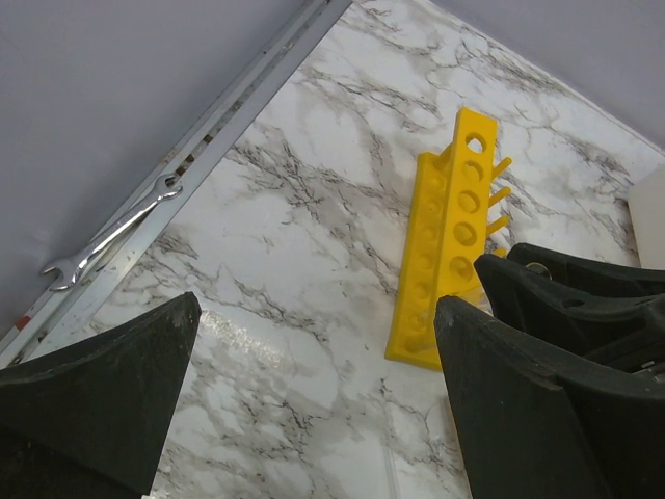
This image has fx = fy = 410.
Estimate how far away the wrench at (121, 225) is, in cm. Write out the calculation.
Real size ≈ 13.2 cm
Edges: (56, 278), (173, 185)
Size in the image = √((173 - 56)² + (278 - 185)²) = 149 px
Distance = focal length · real size / size in the image = 410 · 13.2 / 149 = 36.3 cm
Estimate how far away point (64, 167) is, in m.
0.31
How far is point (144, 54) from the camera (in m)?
0.32
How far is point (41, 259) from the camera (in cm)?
34.4
